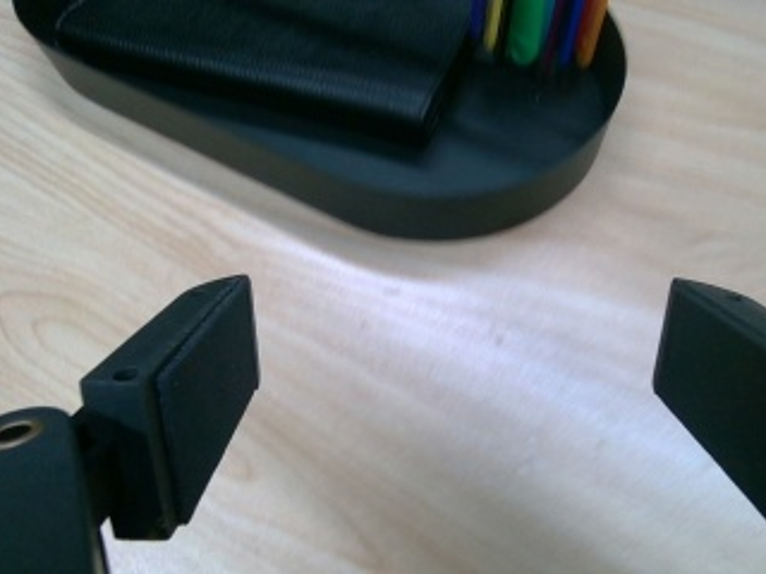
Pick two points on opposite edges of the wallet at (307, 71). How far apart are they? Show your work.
Actual span ≈ 15.5 cm
Endpoints: (125, 71), (458, 71)
Apparent span = 458 - 125 = 333 px
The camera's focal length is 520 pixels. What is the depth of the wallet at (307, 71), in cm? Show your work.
Distance from the camera = focal length * actual span / apparent span = 520 * 15.5 / 333 = 24.2 cm
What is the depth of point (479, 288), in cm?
19.1
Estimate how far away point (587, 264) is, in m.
0.195
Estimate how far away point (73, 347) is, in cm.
18.4
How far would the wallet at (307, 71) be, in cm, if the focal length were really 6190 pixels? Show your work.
Distance from the camera = focal length * actual span / apparent span = 6190 * 15.5 / 333 = 288.1 cm
